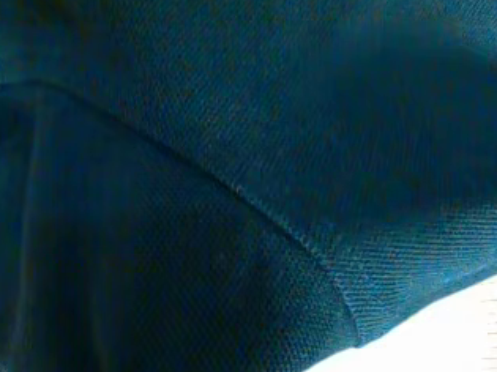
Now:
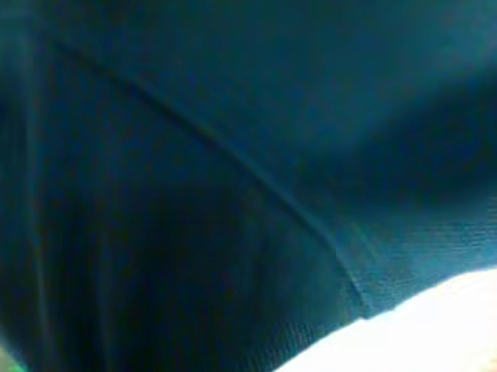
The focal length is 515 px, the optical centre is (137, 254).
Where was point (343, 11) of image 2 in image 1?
[325, 82]
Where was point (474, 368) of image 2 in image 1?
out of view
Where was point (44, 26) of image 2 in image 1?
[18, 97]
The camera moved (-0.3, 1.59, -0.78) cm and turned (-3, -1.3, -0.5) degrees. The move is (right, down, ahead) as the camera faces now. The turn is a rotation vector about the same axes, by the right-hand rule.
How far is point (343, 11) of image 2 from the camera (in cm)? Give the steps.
Same point in image 1: (325, 82)
Lens distortion: small
Corrected for the turn = (325, 82) rotated by (3, 1.3, 0.5) degrees = (344, 52)
Parallax in y = 52 − 11 = 41 px
Pixels from centre = 52 − 254 = -202 px
Depth = (focal length × move down − pixels from centre × move ahead) ÷ parallax = (515 × 1.59 − (-202) × (-0.78)) ÷ 41 = (818.85 − 157.56) ÷ 41 = 661.29 ÷ 41 = 16.1 cm
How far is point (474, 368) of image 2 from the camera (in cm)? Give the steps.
Same point in image 1: out of view, so can't triangulate
Estimated depth ≈ 23.9 cm
